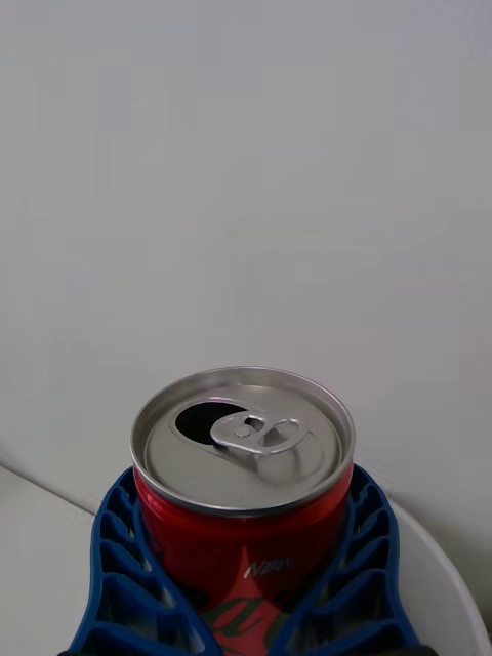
Which one is closer up, the point at (294, 60) or the point at (208, 259)? point at (294, 60)
Length of the straight line joining the point at (198, 332) and the point at (228, 122), in metres? Number only. 0.15
Need depth of the point at (330, 208) from the camera. Give it in metres. Number only. 0.22
which of the point at (198, 332) and the point at (469, 345) does the camera see from farther away point at (198, 332)
What distance separates the point at (228, 122) from the camera, in metres? Number only. 0.23
